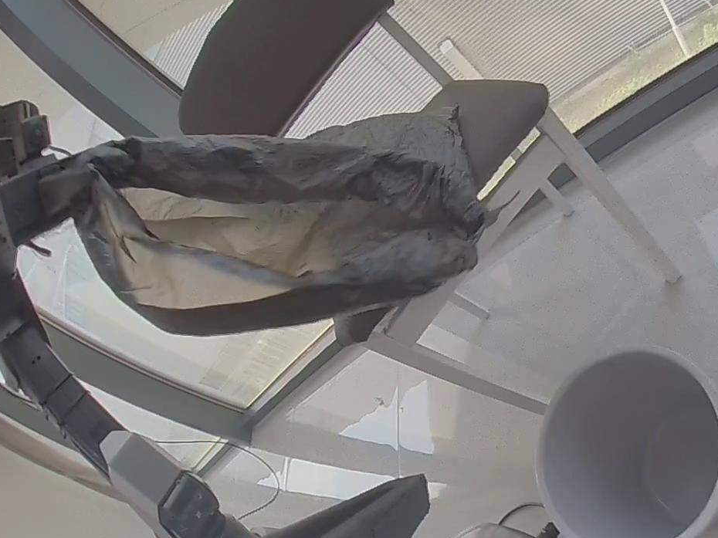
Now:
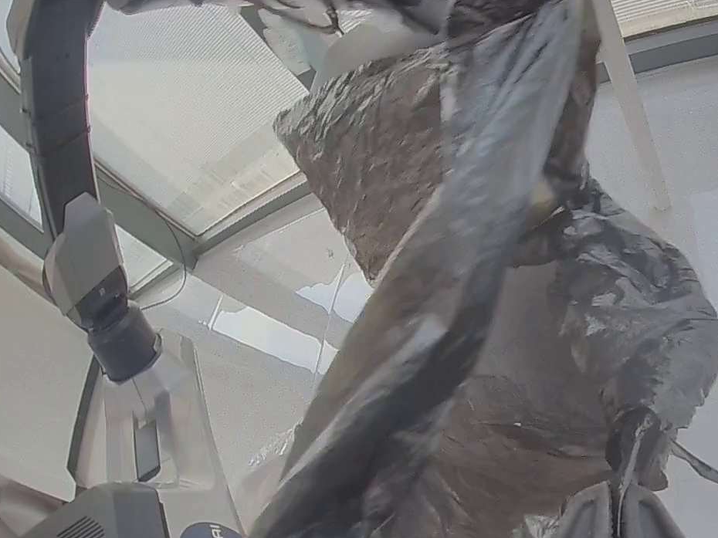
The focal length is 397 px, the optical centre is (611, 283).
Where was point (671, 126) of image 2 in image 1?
[656, 196]
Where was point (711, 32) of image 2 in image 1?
[662, 92]
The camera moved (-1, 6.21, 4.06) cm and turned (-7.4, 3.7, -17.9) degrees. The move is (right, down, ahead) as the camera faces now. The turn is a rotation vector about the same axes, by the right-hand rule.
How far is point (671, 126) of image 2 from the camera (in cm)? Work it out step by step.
Same point in image 1: (656, 196)
Lens distortion: too large to triangulate
Depth ≈ 80.1 cm
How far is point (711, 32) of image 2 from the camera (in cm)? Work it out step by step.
Same point in image 1: (662, 92)
Lens distortion: too large to triangulate
Depth ≈ 83.3 cm
